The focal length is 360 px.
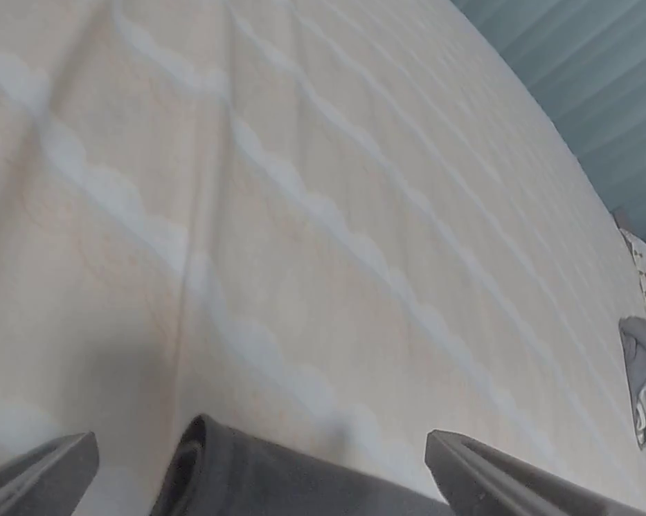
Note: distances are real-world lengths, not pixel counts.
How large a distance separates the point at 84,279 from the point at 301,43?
0.224 meters

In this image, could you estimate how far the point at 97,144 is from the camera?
11.6 cm

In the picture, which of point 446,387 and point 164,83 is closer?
point 164,83

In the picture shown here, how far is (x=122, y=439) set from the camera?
0.286 feet

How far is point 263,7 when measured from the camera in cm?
23.2

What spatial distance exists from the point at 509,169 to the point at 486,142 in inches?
1.86

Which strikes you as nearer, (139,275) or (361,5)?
(139,275)

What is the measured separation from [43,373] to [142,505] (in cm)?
4.9

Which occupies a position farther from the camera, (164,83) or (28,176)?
(164,83)

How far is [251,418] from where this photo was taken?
0.375 ft

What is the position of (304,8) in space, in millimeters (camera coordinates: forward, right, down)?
(274, -8, -213)

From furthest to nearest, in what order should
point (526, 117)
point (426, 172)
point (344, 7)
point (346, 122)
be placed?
1. point (526, 117)
2. point (344, 7)
3. point (426, 172)
4. point (346, 122)

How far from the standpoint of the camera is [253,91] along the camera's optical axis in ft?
0.599

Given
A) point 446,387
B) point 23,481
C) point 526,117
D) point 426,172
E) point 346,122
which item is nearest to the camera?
point 23,481

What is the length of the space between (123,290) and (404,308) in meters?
0.137

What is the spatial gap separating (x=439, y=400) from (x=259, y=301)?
4.42 inches

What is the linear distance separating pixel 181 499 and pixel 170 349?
47mm

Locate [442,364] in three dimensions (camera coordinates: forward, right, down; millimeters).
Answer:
(192, 66, 58)

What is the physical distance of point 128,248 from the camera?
0.110 meters

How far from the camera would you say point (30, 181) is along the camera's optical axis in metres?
0.094

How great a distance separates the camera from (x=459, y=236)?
26.1cm

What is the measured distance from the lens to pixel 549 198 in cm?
52.1

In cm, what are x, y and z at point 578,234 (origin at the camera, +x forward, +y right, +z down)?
(57.8, 45.0, -4.1)
